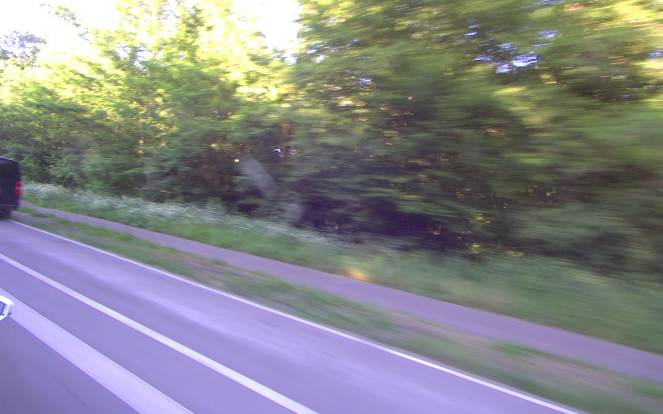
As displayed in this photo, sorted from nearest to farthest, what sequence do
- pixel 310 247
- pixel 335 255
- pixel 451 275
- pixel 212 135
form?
pixel 451 275
pixel 310 247
pixel 335 255
pixel 212 135

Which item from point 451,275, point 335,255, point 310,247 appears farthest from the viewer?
point 335,255

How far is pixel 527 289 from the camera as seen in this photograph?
7839 mm

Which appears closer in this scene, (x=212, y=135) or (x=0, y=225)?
(x=0, y=225)

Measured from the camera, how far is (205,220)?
13.6m

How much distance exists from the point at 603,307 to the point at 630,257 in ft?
7.75

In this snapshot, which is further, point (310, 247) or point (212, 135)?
point (212, 135)

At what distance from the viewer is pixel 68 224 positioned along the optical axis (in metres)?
12.3

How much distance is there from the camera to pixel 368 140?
9.68 m

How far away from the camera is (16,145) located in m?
23.5

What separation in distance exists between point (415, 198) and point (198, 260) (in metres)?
5.95

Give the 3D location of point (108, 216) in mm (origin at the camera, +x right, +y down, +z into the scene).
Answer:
(-10300, -11, 15639)

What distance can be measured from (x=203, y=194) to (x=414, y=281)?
37.5 ft

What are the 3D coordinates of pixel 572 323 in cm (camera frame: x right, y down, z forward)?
(467, 201, 666)

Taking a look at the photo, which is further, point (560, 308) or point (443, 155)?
point (443, 155)

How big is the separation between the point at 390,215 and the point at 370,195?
2.61 m

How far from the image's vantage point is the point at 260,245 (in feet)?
35.5

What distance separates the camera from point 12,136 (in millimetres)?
27373

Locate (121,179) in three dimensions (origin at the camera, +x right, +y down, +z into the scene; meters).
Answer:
(-11.23, -1.86, 18.11)

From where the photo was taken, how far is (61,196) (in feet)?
58.5

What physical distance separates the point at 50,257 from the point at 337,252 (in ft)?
23.7

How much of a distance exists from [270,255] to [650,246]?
32.5ft

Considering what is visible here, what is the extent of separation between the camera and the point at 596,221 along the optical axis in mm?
8160
